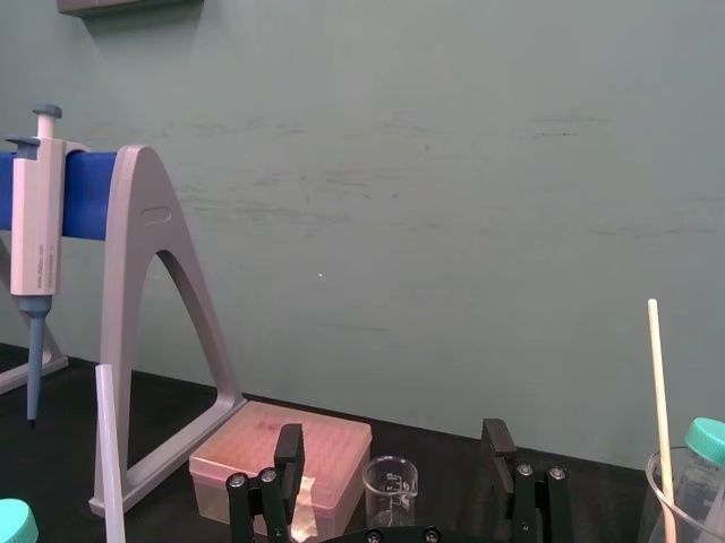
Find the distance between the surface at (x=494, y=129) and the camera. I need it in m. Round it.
About 0.59 meters from the camera.
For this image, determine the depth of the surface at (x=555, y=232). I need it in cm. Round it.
Roughly 60 centimeters from the viewpoint.
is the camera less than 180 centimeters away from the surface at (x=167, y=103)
Yes
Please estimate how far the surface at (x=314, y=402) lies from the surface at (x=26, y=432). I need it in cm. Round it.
About 46 centimeters apart.
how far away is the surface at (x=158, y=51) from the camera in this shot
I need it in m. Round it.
Close to 0.72 meters.
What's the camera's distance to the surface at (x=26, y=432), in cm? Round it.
Approximately 44 centimeters.
